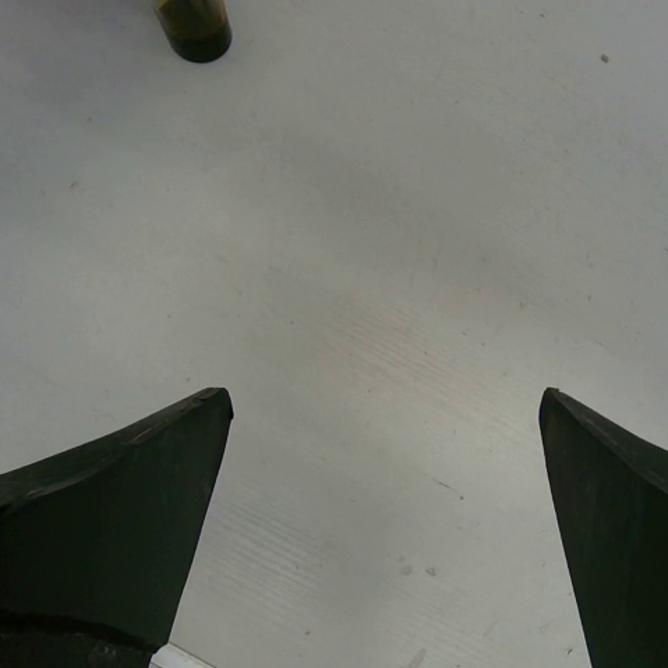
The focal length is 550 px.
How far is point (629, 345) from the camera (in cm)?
37.0
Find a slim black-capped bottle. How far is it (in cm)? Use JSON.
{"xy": [197, 24], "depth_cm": 33.4}
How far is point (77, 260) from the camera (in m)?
0.338
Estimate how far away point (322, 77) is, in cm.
37.3
